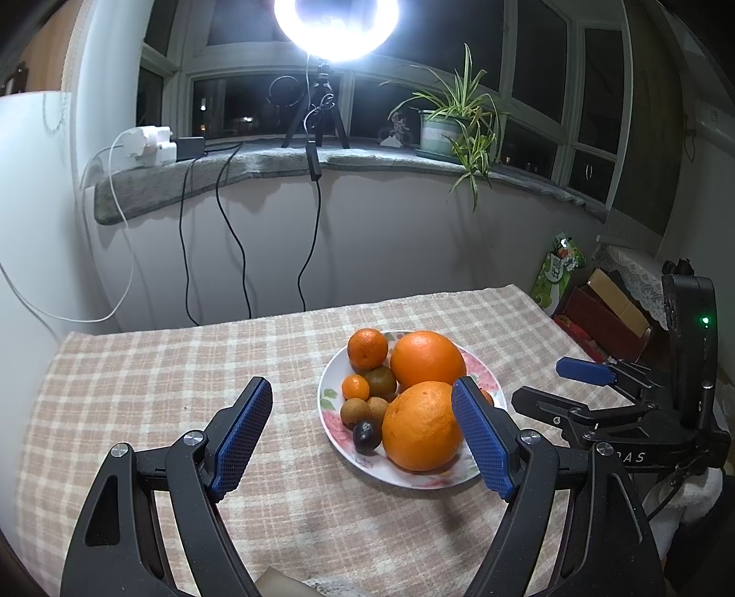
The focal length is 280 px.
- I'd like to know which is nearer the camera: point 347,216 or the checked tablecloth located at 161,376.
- the checked tablecloth located at 161,376
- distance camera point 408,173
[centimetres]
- Roughly 49.3 centimetres from the viewpoint.
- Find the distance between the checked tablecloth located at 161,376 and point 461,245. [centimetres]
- I'd say 64.6 centimetres.
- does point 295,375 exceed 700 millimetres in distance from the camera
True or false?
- False.
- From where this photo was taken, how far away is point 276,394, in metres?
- Roughly 0.265 metres.
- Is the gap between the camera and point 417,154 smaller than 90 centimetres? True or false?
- True.
